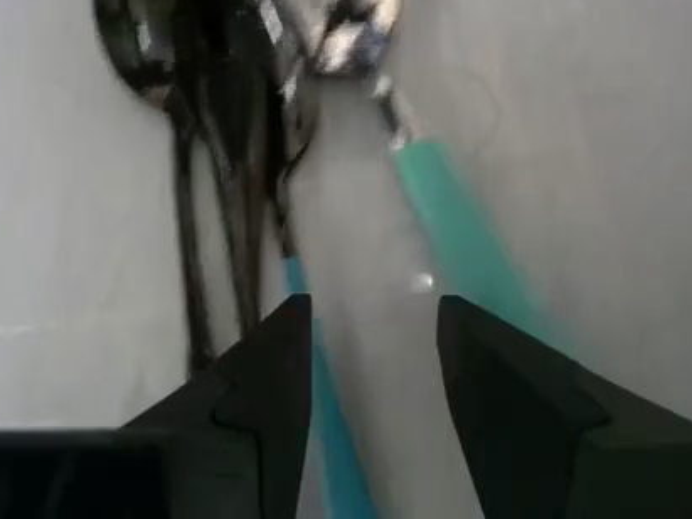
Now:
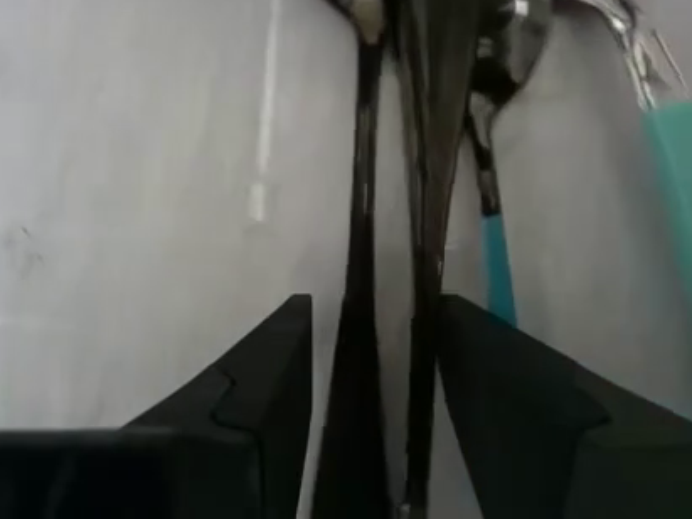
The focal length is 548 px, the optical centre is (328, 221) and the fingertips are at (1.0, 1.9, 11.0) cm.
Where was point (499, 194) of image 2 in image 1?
[296, 238]
